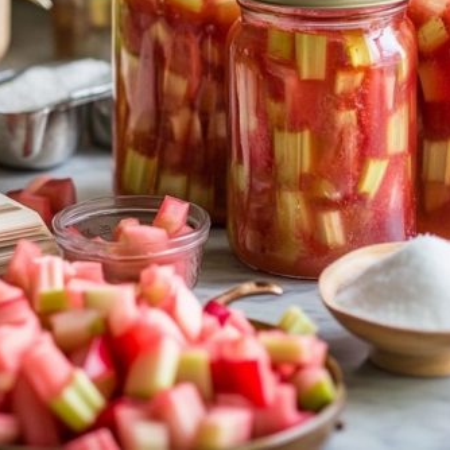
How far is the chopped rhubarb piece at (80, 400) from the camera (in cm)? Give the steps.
Opposite edges: (94, 383), (64, 423)
Physical size ≈ 2.2 cm
Apparent size = sqrt((94 - 64)^2 + (423 - 383)^2) = 50 px
Focal length ≈ 2400 px
Distance from the camera = focal length * physical size / apparent size = 2400 * 2.2 / 50 = 105.6 cm
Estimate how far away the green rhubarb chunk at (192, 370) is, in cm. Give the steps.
Opposite edges: (204, 349), (204, 400)
Physical size ≈ 2.2 cm
Apparent size = 400 - 349 = 51 px
Distance from the camera = focal length * physical size / apparent size = 2400 * 2.2 / 51 = 103.5 cm
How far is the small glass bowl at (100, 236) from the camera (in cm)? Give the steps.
Opposite edges: (51, 227), (208, 237)
Physical size ≈ 8.0 cm
Apparent size = sqrt((208 - 51)^2 + (237 - 227)^2) = 157 px
Distance from the camera = focal length * physical size / apparent size = 2400 * 8.0 / 157 = 122.3 cm
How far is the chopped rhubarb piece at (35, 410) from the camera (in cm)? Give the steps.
Opposite edges: (20, 375), (46, 447)
Physical size ≈ 3.3 cm
Apparent size = sqrt((46 - 20)^2 + (447 - 375)^2) = 77 px
Distance from the camera = focal length * physical size / apparent size = 2400 * 3.3 / 77 = 102.9 cm
